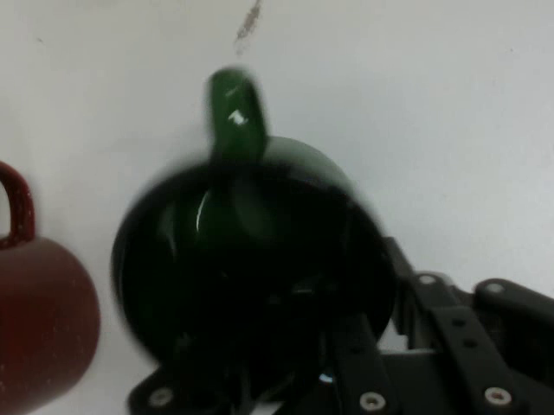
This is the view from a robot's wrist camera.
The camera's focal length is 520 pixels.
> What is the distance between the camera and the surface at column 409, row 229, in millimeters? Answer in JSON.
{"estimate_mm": 233}
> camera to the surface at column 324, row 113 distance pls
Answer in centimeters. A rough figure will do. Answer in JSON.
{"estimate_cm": 24}
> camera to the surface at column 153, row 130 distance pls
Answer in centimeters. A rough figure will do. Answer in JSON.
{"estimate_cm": 26}
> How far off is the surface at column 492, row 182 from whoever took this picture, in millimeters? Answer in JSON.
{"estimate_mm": 228}
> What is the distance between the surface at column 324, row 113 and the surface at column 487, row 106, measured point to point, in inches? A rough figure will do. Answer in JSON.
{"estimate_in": 3}
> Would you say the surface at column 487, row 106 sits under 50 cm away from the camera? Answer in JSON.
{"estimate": true}
